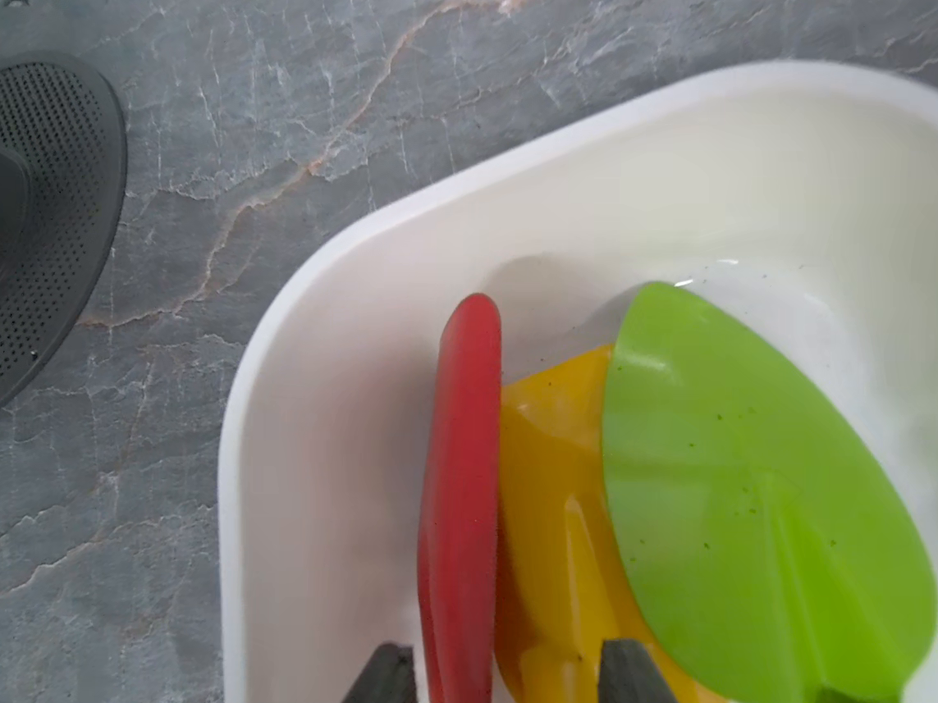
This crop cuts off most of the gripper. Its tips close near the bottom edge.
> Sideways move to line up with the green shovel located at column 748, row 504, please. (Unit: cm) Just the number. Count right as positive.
5.5
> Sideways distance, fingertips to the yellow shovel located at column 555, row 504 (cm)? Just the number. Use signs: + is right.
1.5
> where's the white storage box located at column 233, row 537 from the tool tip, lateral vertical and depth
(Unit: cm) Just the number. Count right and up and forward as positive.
[-5.4, 0.8, 2.3]
